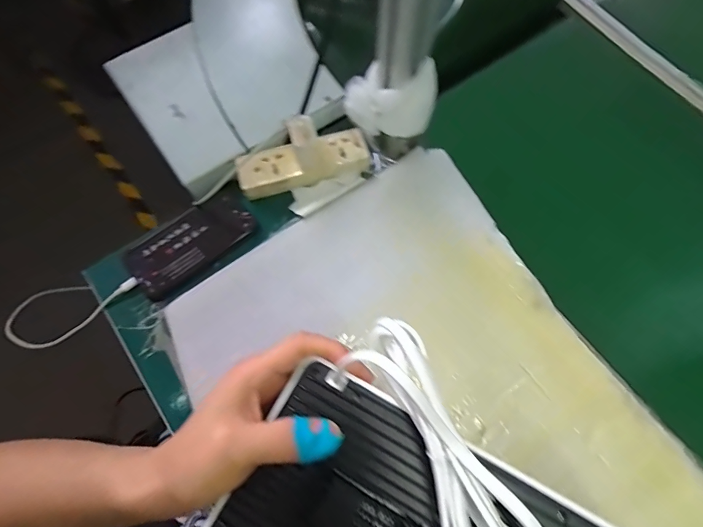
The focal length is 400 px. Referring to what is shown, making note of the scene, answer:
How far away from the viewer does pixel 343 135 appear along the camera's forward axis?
0.54 metres

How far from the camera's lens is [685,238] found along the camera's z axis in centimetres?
66.7

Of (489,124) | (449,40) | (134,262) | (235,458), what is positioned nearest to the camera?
(235,458)

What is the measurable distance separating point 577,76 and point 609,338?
17.94 inches

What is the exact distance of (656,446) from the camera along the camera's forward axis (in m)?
0.42

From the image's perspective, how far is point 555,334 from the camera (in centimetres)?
46.2

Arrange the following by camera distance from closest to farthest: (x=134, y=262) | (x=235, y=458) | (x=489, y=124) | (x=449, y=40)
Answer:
1. (x=235, y=458)
2. (x=134, y=262)
3. (x=449, y=40)
4. (x=489, y=124)

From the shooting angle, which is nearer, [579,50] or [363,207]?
[363,207]

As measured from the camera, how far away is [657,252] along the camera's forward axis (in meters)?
0.69

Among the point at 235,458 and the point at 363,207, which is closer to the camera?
the point at 235,458

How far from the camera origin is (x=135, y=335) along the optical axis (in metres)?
0.49

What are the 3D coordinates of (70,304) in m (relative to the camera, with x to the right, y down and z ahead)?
(-0.424, 0.062, 0.632)

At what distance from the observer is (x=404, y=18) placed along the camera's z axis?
370 mm

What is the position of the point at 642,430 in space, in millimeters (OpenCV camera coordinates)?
(314, 180, 423)

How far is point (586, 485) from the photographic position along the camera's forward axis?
16.18 inches

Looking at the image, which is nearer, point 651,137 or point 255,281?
point 255,281

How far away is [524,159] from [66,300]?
79.4 centimetres

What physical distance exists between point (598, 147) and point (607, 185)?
0.07 m

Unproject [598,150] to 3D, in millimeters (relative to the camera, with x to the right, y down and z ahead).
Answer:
(448, -204, 713)

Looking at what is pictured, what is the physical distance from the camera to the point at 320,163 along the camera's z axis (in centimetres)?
52.4

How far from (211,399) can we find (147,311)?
0.30 metres

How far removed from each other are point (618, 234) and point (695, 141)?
0.19 metres

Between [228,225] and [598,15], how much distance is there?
0.68m
